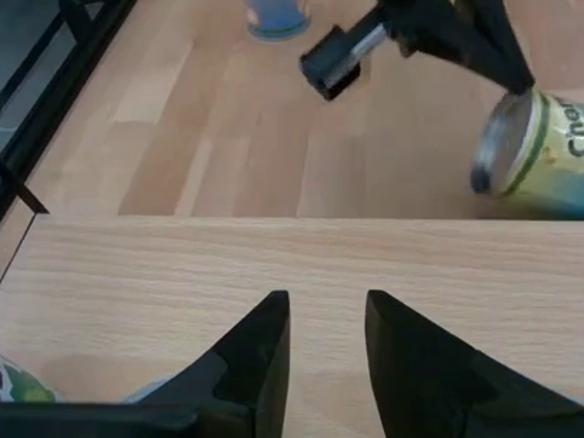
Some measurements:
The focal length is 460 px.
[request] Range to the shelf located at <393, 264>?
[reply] 0.253m
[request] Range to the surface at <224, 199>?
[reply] 0.356m
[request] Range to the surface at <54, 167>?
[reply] 0.400m
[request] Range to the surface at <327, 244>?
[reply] 0.265m
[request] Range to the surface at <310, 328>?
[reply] 0.235m
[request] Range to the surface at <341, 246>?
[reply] 0.264m
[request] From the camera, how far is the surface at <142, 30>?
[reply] 0.523m
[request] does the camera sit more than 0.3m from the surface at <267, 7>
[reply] yes
